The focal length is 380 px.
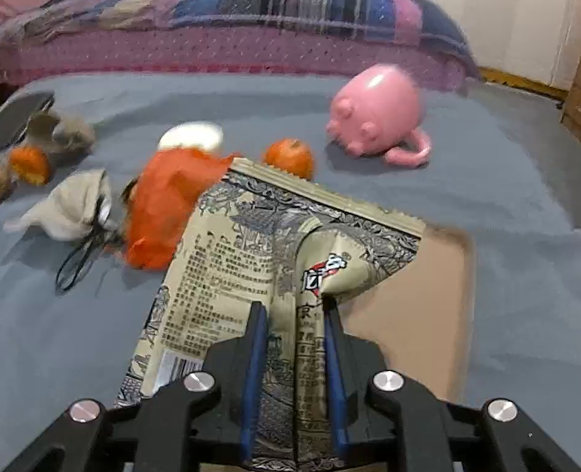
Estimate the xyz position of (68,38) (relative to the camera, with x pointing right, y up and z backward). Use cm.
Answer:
(-88.1, 76.3, -115.1)

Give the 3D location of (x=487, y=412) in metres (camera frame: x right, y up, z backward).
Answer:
(0.041, -0.037, -0.065)

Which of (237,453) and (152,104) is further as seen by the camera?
(152,104)

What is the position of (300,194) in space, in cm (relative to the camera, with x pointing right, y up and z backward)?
(0.4, 1.7, -15.6)

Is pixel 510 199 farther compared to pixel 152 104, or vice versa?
pixel 152 104

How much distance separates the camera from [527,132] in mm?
1652

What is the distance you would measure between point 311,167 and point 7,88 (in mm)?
1842

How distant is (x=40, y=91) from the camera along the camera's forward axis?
0.45 metres

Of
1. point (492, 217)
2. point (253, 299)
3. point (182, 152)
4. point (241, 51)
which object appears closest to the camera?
point (253, 299)

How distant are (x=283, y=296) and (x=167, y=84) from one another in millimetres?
413

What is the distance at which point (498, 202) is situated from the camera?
29.2 centimetres

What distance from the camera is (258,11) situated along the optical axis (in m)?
1.07

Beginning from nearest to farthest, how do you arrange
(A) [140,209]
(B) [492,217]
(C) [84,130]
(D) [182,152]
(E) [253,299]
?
(E) [253,299]
(A) [140,209]
(D) [182,152]
(B) [492,217]
(C) [84,130]

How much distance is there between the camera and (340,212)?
5.90 inches

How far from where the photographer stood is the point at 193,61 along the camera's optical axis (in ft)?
3.89

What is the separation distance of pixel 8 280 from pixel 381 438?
26.1 centimetres

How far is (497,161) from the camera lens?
0.35 m

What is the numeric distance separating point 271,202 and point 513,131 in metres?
1.96

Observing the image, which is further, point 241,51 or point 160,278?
point 241,51

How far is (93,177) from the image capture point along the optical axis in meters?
0.27

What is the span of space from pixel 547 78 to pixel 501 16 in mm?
596

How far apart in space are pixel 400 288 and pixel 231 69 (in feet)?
3.82

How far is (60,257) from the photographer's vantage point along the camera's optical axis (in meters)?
0.23
